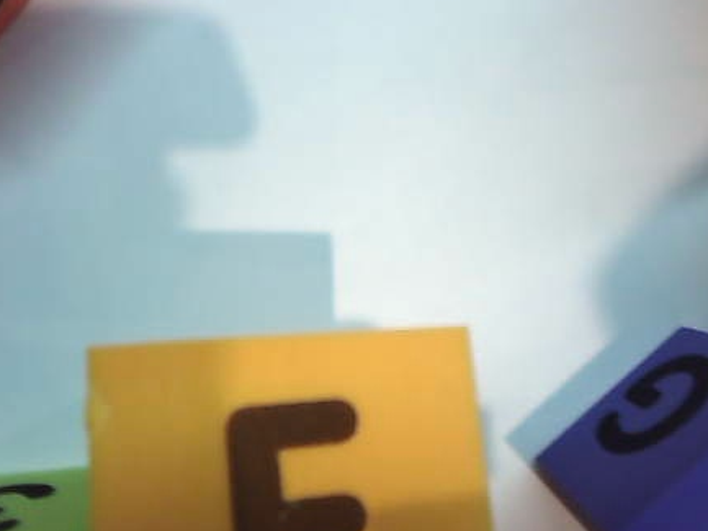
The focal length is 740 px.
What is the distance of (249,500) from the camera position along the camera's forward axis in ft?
0.29

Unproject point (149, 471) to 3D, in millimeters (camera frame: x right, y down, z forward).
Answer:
(-24, 24, 87)

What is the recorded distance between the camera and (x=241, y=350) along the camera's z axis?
94 millimetres

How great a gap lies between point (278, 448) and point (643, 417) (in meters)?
0.11

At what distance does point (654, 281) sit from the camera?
18.7cm

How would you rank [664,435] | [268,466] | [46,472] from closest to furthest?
[268,466] < [664,435] < [46,472]

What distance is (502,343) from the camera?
18.6 cm

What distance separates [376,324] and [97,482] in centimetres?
10.5

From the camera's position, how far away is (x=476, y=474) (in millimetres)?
95

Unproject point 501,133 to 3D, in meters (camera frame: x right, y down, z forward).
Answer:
(0.036, -0.032, 0.182)

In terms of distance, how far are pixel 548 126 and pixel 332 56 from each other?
0.179ft

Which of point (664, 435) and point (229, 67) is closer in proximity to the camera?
point (664, 435)

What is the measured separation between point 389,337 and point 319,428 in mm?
16

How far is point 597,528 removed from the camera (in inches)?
6.15

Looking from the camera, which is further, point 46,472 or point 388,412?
point 46,472

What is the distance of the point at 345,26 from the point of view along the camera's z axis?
178 millimetres

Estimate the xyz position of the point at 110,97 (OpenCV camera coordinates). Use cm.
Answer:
(-5.6, -3.8, 17.5)

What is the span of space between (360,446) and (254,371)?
0.65 inches

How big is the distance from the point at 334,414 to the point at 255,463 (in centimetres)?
1.1

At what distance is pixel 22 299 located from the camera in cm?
17.6

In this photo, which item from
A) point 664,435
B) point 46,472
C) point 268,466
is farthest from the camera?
point 46,472

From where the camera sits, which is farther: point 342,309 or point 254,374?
point 342,309

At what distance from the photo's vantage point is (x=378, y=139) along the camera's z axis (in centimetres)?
18.0
